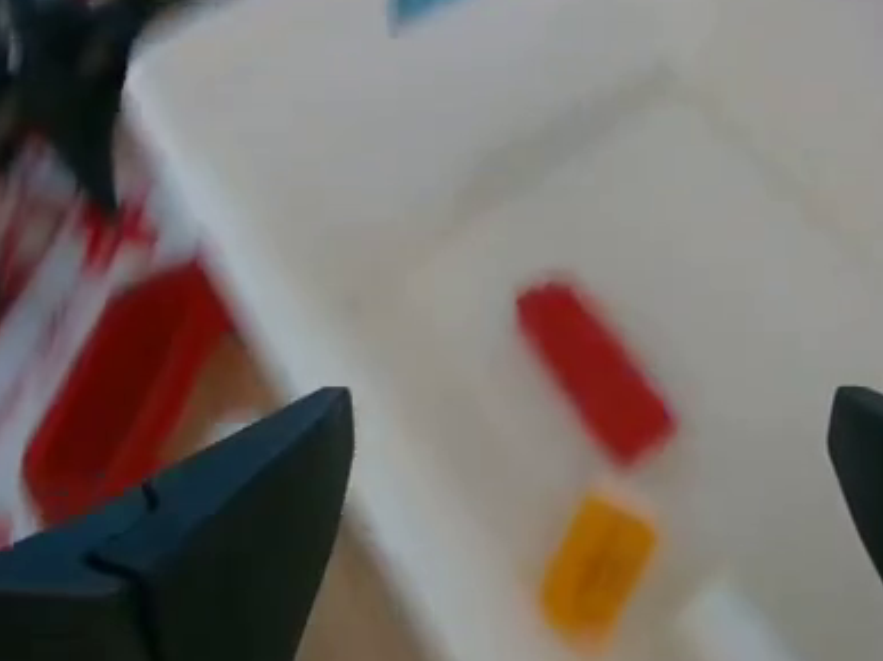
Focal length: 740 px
10cm of clearance, enough for the red tube near column 593, row 371?
A: No
B: Yes
B
wondering how long the red tube near column 593, row 371 is
A: 11.4cm
B: 24.6cm
A
Distance of the red tube near column 593, row 371 from the lens?
A: 40.5cm
B: 23.7cm
C: 13.8cm
A
